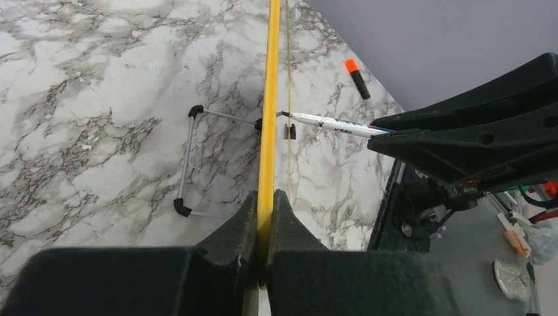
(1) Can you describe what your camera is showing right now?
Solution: I see a marble-patterned surface with a thin grey frame with black corners on it, an orange-and-black object near its edge, a white pen-like object by a black robotic gripper, and a yellow strip running down in front of me.
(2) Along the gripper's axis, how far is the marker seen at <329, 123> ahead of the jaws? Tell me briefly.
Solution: About 89 mm along the axis.
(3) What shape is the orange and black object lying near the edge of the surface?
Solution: Short and stick-like
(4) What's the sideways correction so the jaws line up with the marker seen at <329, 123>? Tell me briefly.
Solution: Should be 46 mm right.
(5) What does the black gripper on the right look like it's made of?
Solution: It looks like it's made of black plastic.
